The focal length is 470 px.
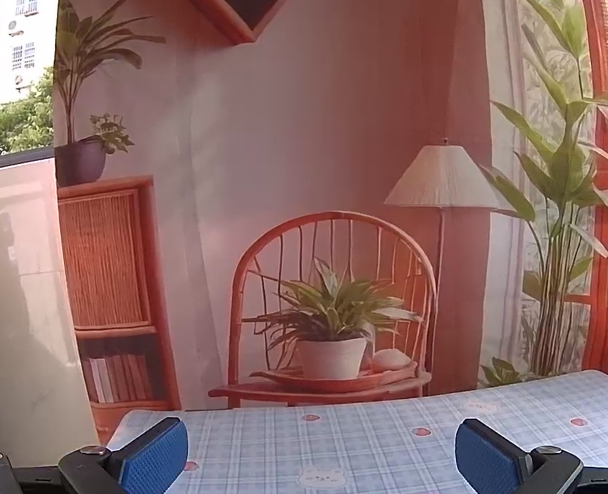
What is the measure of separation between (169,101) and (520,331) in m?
0.884

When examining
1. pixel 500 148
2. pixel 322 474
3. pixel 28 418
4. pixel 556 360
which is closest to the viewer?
pixel 322 474

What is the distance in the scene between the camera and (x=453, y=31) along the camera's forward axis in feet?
2.811

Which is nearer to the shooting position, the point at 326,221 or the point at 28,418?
the point at 326,221

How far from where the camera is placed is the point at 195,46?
2.723ft

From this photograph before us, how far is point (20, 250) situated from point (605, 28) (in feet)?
5.328

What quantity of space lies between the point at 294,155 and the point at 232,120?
135 mm

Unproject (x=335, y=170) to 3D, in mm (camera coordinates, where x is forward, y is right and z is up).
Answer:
(887, 59, 145)

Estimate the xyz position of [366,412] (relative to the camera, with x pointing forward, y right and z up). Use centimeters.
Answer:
(76.1, 10.5, -27.8)

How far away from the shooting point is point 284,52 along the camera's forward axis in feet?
2.766

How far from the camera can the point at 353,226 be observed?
0.906 metres

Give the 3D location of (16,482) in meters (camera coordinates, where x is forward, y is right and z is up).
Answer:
(0.072, -0.057, -0.044)

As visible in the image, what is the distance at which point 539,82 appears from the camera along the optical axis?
0.886 metres

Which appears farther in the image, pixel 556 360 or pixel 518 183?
pixel 556 360

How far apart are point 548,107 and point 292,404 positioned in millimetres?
844

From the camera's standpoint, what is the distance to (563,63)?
883mm

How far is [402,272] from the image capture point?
0.931m

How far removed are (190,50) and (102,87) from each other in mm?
183

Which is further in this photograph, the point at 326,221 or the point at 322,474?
the point at 326,221

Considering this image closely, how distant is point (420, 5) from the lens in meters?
0.844

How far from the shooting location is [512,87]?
885mm

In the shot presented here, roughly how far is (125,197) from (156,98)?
0.197m

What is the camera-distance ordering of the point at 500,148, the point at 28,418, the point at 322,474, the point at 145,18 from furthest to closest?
the point at 28,418 > the point at 500,148 > the point at 145,18 > the point at 322,474
